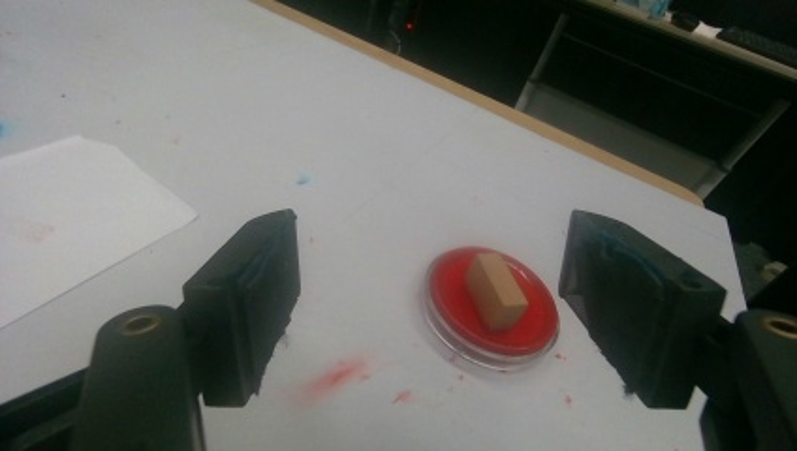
Question: The small tan wooden block seen at (493, 290) — real length? No need to be exact. Spell it out.
Answer: forty-two millimetres

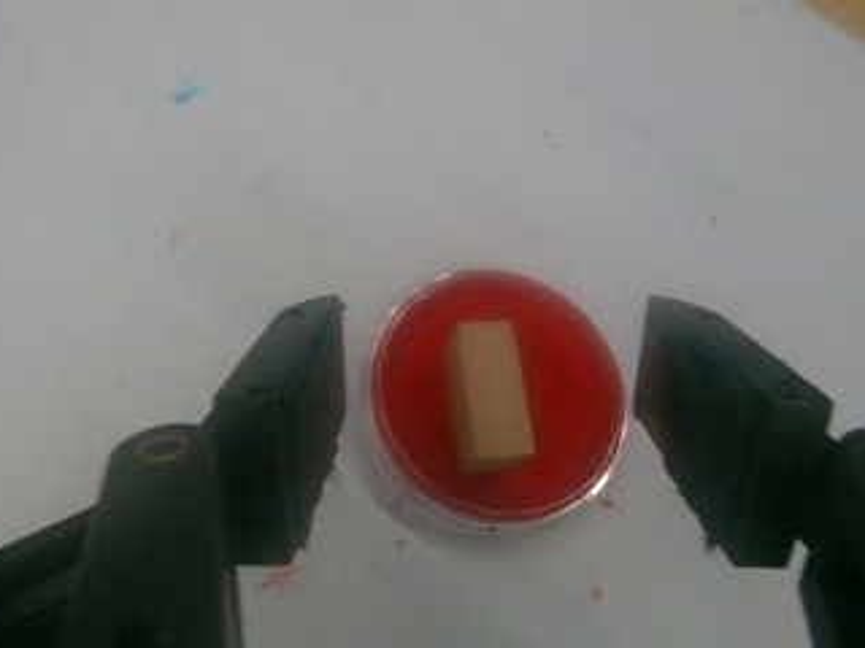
Question: The small tan block seen at (490, 398) — real length? No need to be exact. Spell it out.
Answer: thirty-seven millimetres

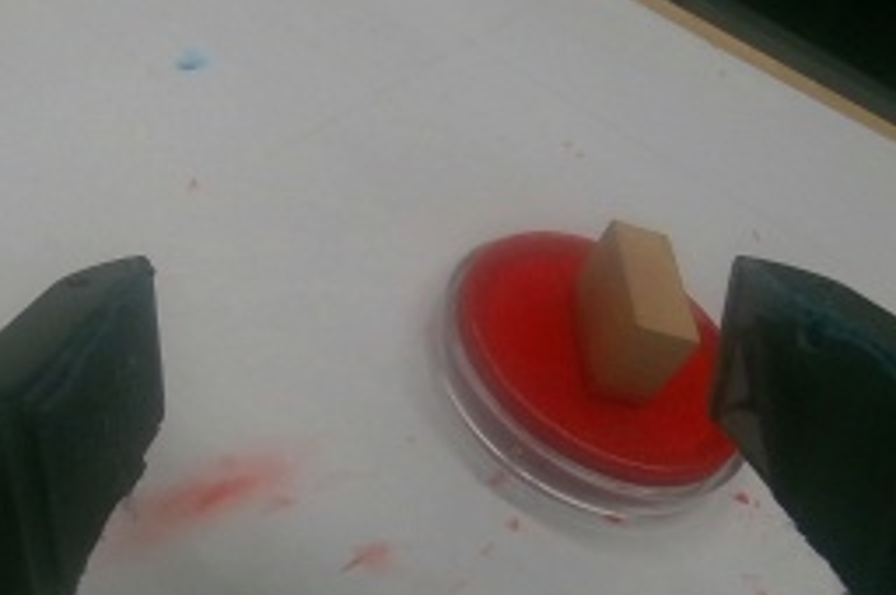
Question: The wooden block seen at (631, 302) — real length? No need to be exact. Spell it out.
Answer: thirty-nine millimetres

